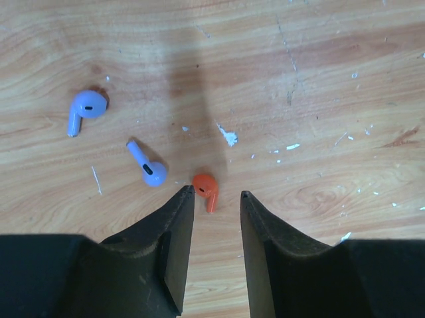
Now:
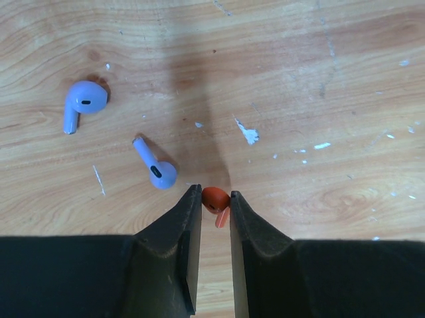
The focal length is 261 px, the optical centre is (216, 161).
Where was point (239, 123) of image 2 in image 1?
[220, 127]
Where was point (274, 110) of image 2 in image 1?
[250, 116]
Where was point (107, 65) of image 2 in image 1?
[107, 77]
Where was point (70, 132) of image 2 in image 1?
[73, 135]
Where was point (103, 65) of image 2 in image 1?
[103, 78]
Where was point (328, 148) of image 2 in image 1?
[298, 148]
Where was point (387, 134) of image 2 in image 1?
[347, 136]
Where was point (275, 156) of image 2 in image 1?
[252, 156]
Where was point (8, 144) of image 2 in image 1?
[16, 147]
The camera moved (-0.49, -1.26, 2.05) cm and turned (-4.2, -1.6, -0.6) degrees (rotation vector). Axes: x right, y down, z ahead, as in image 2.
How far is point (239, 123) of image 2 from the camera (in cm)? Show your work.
In image 1: (220, 127)
Lens distortion: small
Corrected for the turn = (220, 127) rotated by (4.2, 1.6, 0.6) degrees = (228, 107)
Parallax in y = 107 − 123 = -16 px
Pixels from centre = 107 − 161 = -54 px
Depth = (focal length × move down − pixels from centre × move ahead) ÷ parallax = (261 × (-1.26) − (-54) × 2.05) ÷ (-16) = (-328.86 − (-110.7)) ÷ (-16) = -218.16 ÷ (-16) = 13.6 cm
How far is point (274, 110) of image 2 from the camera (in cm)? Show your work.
In image 1: (250, 116)
Lens distortion: small
Corrected for the turn = (250, 116) rotated by (4.2, 1.6, 0.6) degrees = (259, 96)
Parallax in x = 259 − 274 = -15 px
Pixels from centre = 259 − 216 = 43 px
Depth = (focal length × move right − pixels from centre × move ahead) ÷ parallax = (261 × (-0.49) − 43 × 2.05) ÷ (-15) = (-127.89 − 88.15) ÷ (-15) = -216.04 ÷ (-15) = 14.4 cm
